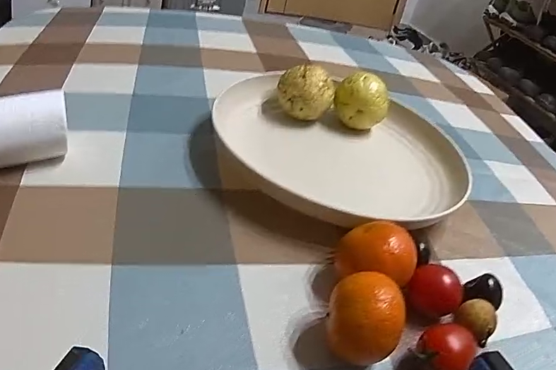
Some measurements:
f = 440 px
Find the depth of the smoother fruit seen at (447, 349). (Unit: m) 0.185 m or so.
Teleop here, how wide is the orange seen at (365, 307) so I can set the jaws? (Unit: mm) It's about 33 mm across.
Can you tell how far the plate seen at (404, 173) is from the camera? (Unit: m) Maybe 0.333 m.
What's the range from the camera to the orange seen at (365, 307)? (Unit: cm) Approximately 17.6 cm.
